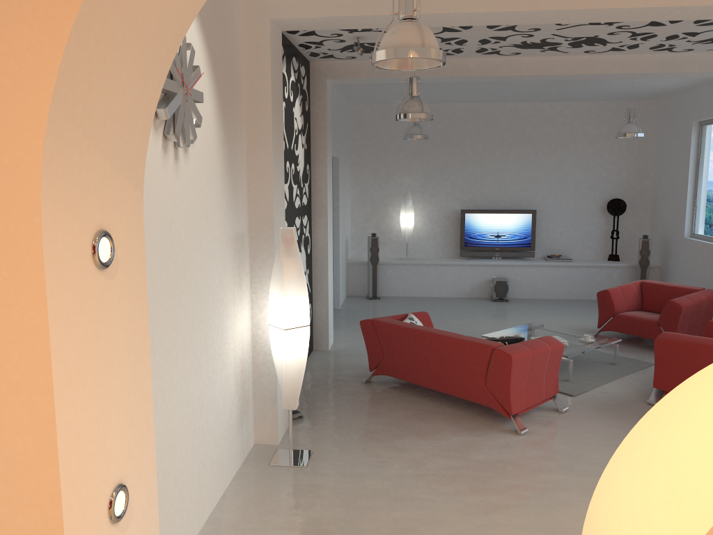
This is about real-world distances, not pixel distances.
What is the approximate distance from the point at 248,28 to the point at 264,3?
21cm

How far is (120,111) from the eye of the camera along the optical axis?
1.59m

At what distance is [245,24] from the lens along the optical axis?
15.0 feet

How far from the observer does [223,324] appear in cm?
420

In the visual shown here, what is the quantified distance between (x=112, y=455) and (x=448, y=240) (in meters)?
10.4

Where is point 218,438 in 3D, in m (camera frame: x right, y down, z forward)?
(-0.92, 1.14, 4.12)

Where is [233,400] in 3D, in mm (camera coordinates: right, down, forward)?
(-883, 953, 4439)

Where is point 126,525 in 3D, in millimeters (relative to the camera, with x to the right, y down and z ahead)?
(-651, 730, 1747)

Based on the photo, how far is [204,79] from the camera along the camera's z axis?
3.76m

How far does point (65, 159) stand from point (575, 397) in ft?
18.6

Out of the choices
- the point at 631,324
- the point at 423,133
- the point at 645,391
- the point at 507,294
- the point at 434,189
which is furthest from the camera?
the point at 434,189

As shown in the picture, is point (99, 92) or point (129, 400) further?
point (129, 400)

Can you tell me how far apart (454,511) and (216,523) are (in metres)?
1.51

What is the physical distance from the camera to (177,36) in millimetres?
1704

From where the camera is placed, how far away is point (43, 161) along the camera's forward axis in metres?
1.32

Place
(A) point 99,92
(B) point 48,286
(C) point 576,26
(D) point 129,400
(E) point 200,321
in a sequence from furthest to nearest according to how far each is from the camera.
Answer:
(C) point 576,26 → (E) point 200,321 → (D) point 129,400 → (A) point 99,92 → (B) point 48,286

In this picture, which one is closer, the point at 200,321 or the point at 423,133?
the point at 200,321

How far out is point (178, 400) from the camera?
11.2 feet

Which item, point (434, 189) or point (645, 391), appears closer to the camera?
point (645, 391)

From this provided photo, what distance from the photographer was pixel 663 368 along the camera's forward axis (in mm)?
5841

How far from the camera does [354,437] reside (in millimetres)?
5149

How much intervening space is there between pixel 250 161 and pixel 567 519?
10.9 ft

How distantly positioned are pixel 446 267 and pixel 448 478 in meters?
6.97
